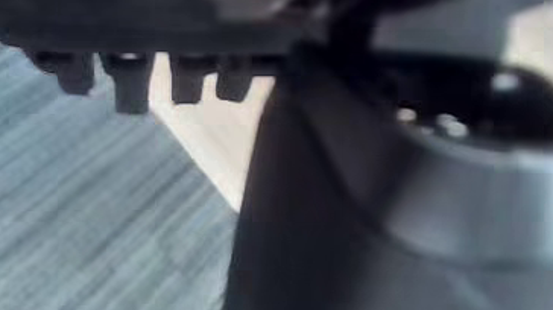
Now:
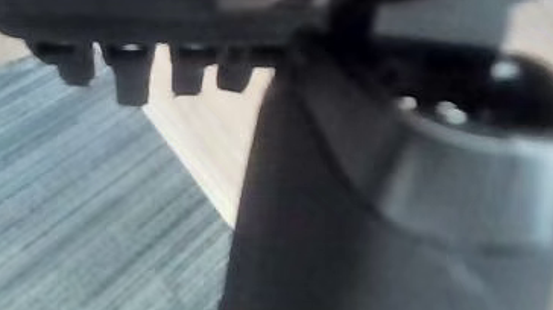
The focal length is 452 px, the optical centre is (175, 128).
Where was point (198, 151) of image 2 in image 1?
[183, 117]
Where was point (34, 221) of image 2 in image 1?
[26, 191]
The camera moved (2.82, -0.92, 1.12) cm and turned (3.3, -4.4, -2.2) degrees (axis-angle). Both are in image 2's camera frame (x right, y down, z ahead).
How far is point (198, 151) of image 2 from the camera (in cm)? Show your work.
Same point in image 1: (183, 117)
Lens distortion: small
Without the rotation = (183, 117) rotated by (-3.3, 4.4, 2.2) degrees = (218, 144)
Disparity in x = 218 - 198 = 20 px
Pixels from centre = 218 - 175 = 43 px
Depth = (focal length * move right - pixels from centre * move ahead) / disparity = (452 * 2.82 - 43 * 1.12) / 20 = (1274.64 - 48.16) / 20 = 1226.48 / 20 = 61.3 cm
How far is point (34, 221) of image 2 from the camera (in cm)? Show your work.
Same point in image 1: (26, 191)
Lens distortion: small
Without the rotation = (26, 191) rotated by (-3.3, 4.4, 2.2) degrees = (60, 211)
Disparity in x = 60 - 34 = 26 px
Pixels from centre = 60 - 175 = -115 px
Depth = (focal length * move right - pixels from centre * move ahead) / disparity = (452 * 2.82 - (-115) * 1.12) / 26 = (1274.64 - (-128.8)) / 26 = 1403.44 / 26 = 54.0 cm
